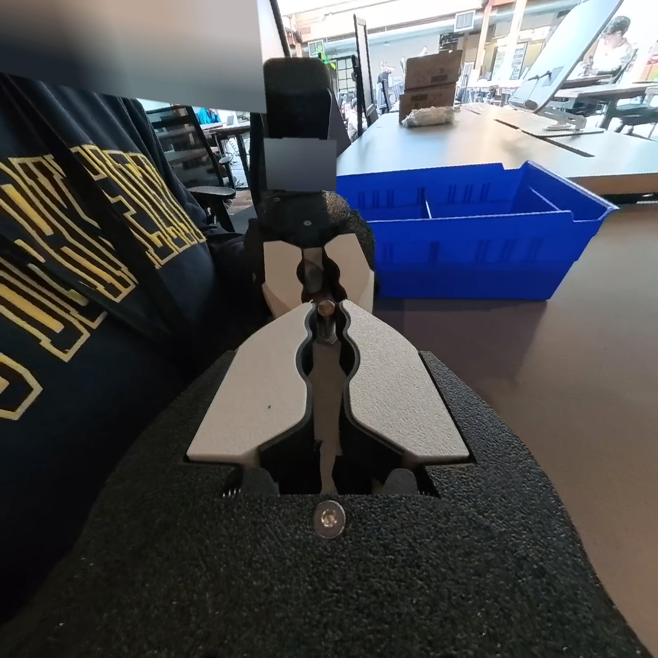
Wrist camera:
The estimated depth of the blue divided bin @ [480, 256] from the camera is 28 centimeters.
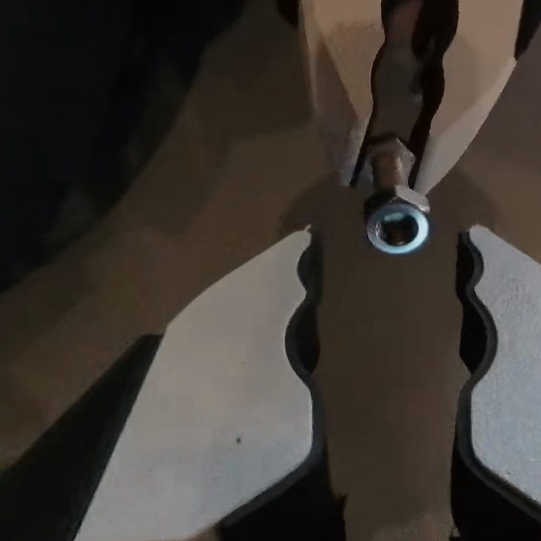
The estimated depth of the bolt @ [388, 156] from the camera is 16 centimeters.
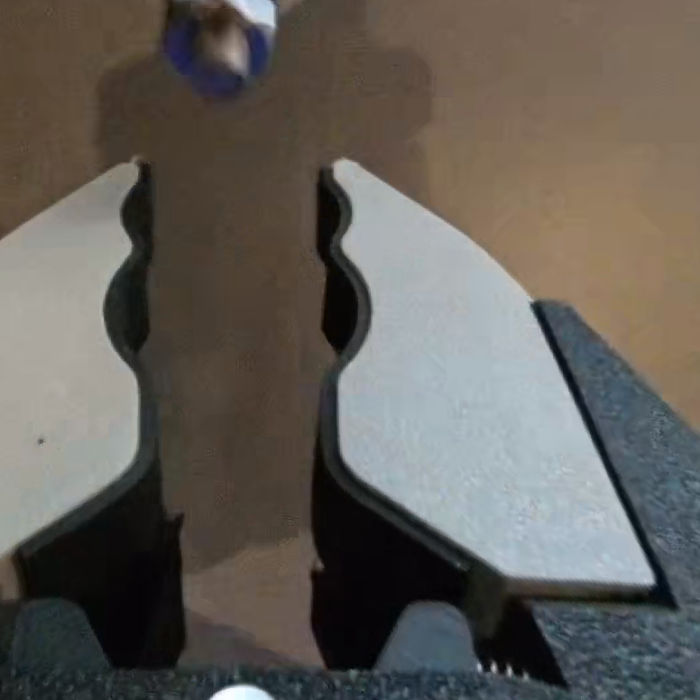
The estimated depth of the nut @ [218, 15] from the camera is 10 centimeters.
